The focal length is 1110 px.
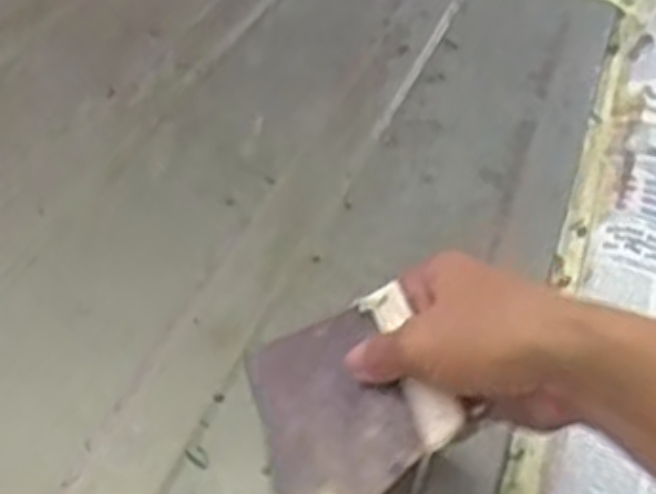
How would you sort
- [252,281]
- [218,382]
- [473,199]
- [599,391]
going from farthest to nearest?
[473,199] > [252,281] > [218,382] > [599,391]

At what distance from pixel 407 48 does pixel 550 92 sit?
0.122m

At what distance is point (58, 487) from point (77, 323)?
0.401 ft

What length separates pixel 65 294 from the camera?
0.631 meters

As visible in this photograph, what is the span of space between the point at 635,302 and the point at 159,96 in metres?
0.374

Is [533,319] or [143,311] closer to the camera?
[533,319]

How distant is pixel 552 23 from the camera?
3.344 feet

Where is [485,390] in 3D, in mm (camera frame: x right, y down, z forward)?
(68, 62, 481)

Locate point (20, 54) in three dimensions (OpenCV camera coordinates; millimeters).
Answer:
(-247, -155, 883)

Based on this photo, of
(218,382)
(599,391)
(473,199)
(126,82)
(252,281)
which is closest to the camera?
(599,391)

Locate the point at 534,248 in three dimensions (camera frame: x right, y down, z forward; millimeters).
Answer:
(136, 2, 737)

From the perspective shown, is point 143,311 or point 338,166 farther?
point 338,166

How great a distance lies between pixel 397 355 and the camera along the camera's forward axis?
0.495 meters

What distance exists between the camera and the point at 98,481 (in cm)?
51.9

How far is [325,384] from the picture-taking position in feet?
1.812

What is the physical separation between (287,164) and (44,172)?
164 mm

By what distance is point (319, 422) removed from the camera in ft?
1.769

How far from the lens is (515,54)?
3.130ft

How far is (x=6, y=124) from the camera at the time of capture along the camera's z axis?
0.795m

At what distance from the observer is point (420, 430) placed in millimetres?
506

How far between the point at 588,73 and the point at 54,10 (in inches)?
18.14

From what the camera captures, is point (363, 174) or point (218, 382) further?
point (363, 174)

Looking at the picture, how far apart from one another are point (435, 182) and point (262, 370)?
0.251 meters
